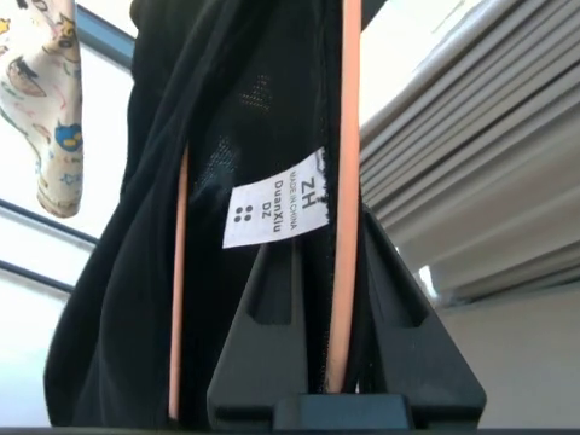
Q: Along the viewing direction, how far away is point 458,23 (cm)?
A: The camera is 89.2 centimetres from point 458,23.
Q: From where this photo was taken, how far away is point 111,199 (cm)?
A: Roughly 117.1 centimetres from the viewpoint.
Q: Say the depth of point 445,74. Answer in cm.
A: Estimated at 94.7 centimetres.
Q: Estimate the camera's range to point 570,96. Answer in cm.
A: It's about 88.7 centimetres away.
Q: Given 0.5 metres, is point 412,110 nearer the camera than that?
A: no
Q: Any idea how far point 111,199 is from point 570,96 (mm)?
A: Around 1230 millimetres, point to point.
